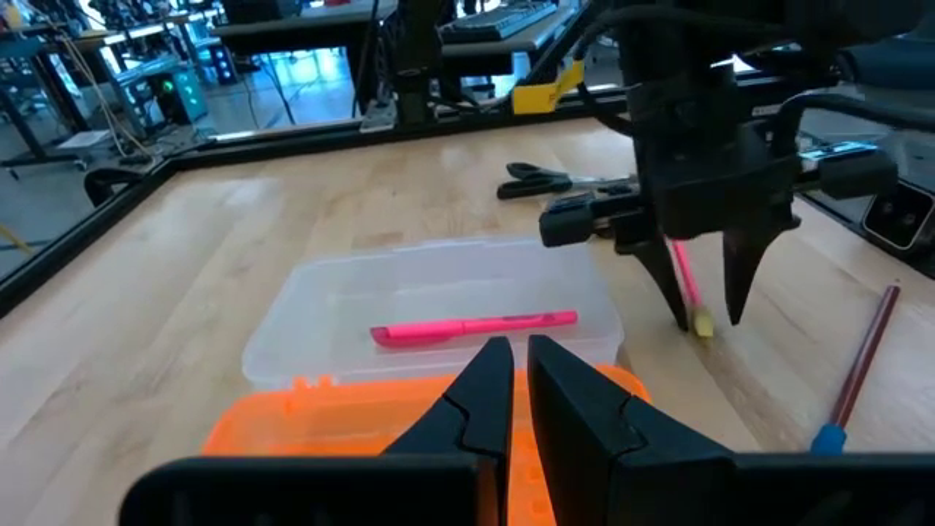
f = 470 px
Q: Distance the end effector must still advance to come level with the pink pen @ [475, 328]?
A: roughly 18.4cm
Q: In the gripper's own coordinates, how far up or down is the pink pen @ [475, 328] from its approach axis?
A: 8.8cm down
